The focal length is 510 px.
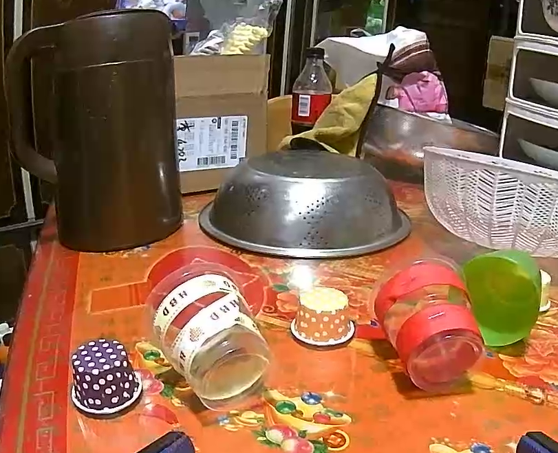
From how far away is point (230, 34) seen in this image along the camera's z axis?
2.401 ft

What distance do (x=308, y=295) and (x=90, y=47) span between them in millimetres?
339

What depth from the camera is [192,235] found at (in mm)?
583

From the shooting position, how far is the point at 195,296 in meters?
0.309

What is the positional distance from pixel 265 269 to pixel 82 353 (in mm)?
225

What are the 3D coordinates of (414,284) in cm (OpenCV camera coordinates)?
(9.0, 3.8, 33.3)

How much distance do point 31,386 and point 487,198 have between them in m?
0.440

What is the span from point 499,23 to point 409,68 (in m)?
0.840

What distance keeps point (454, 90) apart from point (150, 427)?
1372mm

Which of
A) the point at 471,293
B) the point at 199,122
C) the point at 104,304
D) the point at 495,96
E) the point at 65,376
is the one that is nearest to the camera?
the point at 65,376

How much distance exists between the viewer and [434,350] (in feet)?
1.001

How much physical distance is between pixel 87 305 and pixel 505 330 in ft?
1.156

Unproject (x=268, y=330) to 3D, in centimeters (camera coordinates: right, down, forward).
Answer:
(-0.9, 8.1, 39.6)

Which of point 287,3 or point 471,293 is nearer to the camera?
point 471,293

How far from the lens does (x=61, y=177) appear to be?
0.527 metres

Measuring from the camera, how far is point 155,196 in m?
0.560

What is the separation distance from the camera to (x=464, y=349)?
12.13 inches

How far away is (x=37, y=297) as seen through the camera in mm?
446

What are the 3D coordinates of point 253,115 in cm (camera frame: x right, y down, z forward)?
(-3.8, -15.7, 71.3)

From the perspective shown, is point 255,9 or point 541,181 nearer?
point 541,181

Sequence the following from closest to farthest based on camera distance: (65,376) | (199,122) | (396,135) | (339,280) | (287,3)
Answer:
1. (65,376)
2. (339,280)
3. (199,122)
4. (396,135)
5. (287,3)

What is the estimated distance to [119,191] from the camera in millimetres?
532

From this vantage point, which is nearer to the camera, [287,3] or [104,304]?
[104,304]
